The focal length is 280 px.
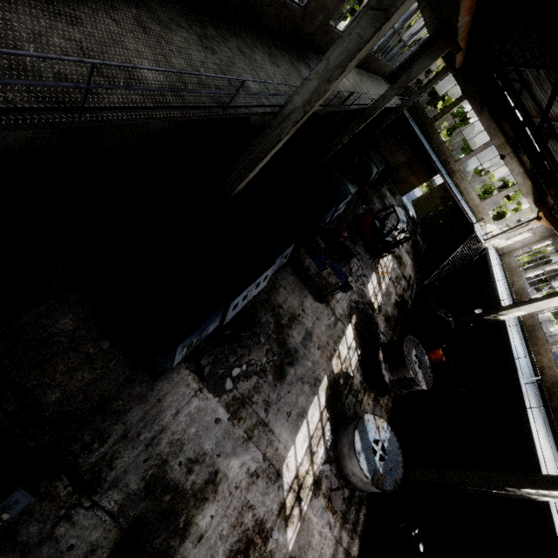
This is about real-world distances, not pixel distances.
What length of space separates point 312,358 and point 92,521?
6.84m

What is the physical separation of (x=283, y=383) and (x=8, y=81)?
8280 millimetres

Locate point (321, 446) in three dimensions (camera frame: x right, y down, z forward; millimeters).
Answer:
(1298, 5151, 8562)

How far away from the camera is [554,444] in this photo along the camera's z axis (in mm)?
11055

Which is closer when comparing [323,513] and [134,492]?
[134,492]

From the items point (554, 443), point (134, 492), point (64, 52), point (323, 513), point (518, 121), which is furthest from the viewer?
point (518, 121)

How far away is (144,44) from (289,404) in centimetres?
878

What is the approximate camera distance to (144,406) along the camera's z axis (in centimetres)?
591

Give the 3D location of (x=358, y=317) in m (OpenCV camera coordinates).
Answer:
(3.70, 1.80, 12.95)

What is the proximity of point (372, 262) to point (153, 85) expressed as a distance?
47.5 ft

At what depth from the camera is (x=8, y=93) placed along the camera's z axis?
2648 millimetres

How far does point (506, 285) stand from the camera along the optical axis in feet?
67.9

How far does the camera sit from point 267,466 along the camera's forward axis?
7.17 meters

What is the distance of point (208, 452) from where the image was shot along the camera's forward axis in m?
6.39

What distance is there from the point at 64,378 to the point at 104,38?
558cm

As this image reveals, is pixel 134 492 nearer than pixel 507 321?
Yes

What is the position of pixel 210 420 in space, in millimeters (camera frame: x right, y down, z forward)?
(-1641, 3398, 6691)

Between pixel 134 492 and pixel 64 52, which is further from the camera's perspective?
pixel 134 492

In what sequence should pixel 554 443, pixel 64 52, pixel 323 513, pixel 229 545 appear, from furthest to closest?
pixel 554 443 > pixel 323 513 > pixel 229 545 > pixel 64 52

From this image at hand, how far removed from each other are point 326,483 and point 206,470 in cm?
398

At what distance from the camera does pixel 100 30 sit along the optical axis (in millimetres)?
3768

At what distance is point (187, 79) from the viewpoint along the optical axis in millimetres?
4617

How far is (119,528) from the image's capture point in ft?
16.1
